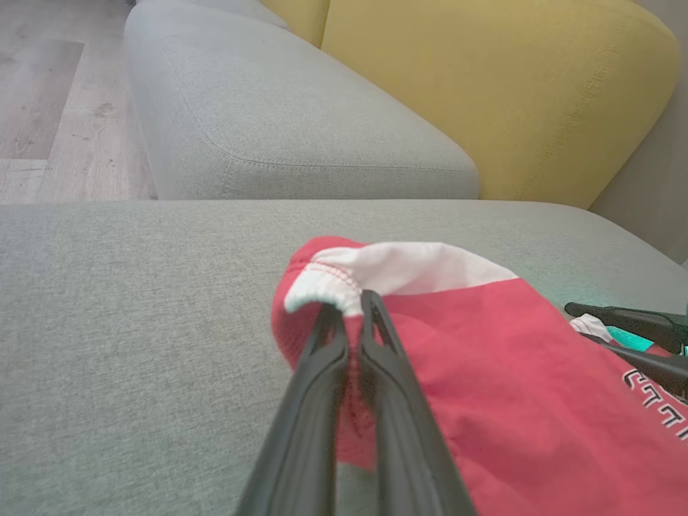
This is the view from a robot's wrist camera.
Determine whether the spot at (337, 37) is positioned farther from the camera than the spot at (134, 67). True or false?
Answer:
True
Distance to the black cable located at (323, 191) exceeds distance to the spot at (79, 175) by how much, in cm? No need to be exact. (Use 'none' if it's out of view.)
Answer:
none
Which one is closer to the lens, the wood floor or the spot at (54, 365), in this image? (Use 'none' if it's out of view.)
Answer:
The spot at (54, 365)
Guess how far the spot at (479, 110) is from the lens. Use cm. No need to be exact.
Answer:
77 cm
Distance from the spot at (526, 115) to the yellow cushion located at (502, 92), in cm? No need to be exact. (Use 'none' if it's out of view.)
Answer:
8 cm
